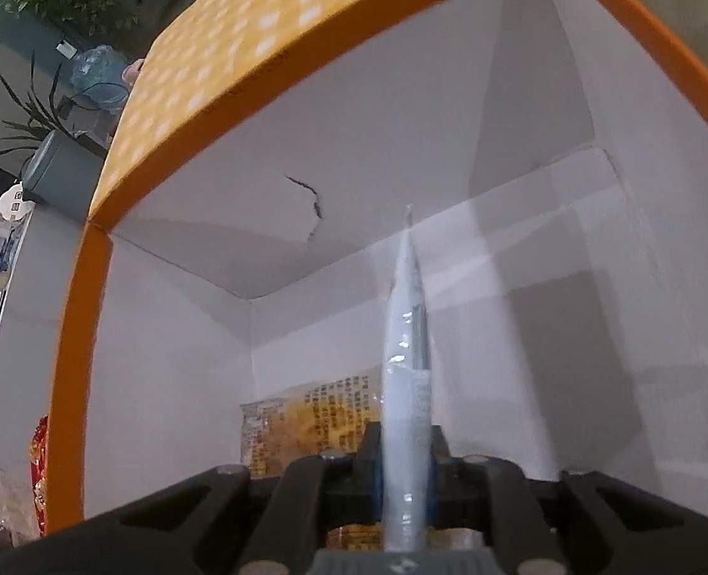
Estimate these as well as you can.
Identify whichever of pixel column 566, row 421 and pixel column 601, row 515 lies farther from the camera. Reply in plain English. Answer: My answer is pixel column 566, row 421.
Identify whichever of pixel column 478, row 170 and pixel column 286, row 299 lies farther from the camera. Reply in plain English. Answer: My answer is pixel column 286, row 299.
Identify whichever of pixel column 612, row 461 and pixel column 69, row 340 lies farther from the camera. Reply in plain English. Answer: My answer is pixel column 69, row 340.
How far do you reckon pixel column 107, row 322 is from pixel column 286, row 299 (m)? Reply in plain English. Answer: I'd say 0.106 m.
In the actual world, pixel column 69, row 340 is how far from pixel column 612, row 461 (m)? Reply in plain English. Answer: Close to 0.218 m.
